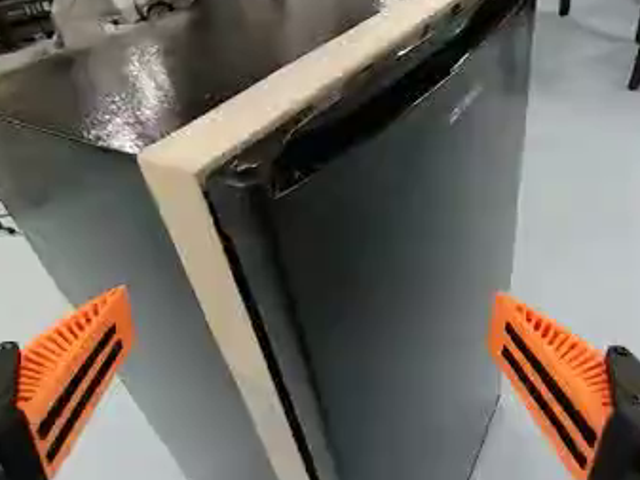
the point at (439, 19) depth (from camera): 35.8 cm
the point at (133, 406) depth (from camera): 109.6 cm
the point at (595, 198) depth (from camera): 139.3 cm
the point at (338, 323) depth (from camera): 29.4 cm
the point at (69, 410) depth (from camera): 13.8 cm
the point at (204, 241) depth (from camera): 25.1 cm
